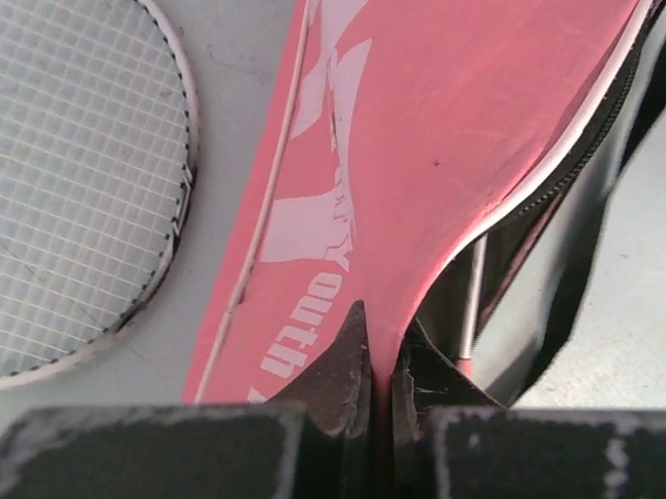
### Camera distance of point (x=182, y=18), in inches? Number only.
11.8

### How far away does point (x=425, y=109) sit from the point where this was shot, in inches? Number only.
5.0

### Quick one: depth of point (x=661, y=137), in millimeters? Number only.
313

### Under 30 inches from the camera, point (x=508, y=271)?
Yes.

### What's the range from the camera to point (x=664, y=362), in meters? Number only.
0.310

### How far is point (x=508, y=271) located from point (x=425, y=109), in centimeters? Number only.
20.3

